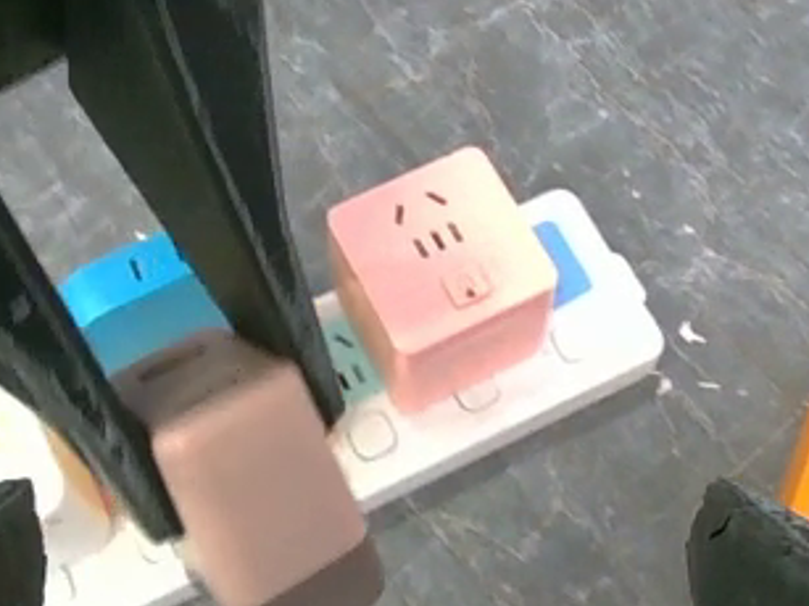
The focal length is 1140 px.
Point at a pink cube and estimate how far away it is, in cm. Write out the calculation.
Location: (444, 264)
Opposite edges: (395, 181), (492, 374)
Size in the image = sqrt((492 - 395)^2 + (374 - 181)^2) = 216 px
Physical size ≈ 7.6 cm
Depth = focal length * physical size / size in the image = 1140 * 7.6 / 216 = 40.1 cm
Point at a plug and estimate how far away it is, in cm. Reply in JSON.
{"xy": [140, 304], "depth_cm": 31.0}
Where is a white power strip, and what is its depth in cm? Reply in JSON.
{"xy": [117, 586], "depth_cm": 39.9}
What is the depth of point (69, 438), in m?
0.172
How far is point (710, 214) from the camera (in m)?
0.473
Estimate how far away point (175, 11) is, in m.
0.143
